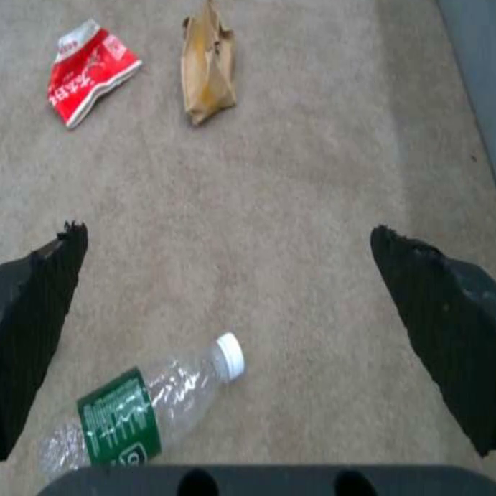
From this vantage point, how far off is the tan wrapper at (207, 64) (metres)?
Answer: Roughly 0.514 metres.
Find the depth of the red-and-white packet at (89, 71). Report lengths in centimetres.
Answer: Roughly 57.7 centimetres.
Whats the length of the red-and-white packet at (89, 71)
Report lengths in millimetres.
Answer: Roughly 150 millimetres.
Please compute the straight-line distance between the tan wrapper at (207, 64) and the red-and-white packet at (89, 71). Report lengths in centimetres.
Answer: Roughly 20.4 centimetres.
